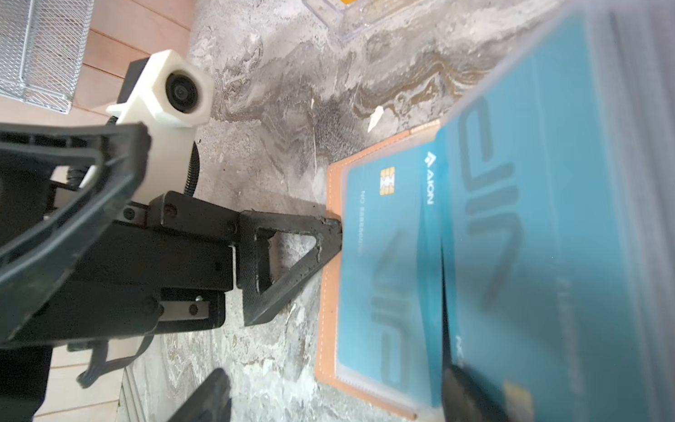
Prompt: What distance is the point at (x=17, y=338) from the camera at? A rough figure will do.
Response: I'd say 10 cm.

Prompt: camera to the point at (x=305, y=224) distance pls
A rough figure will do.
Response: Looks like 16 cm.

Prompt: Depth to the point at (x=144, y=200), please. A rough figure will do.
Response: Around 17 cm.

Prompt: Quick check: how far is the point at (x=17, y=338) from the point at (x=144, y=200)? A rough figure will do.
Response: Looks like 8 cm.

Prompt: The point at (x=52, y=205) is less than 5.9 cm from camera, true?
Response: Nope.

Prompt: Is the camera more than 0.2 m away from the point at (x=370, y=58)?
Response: Nope.

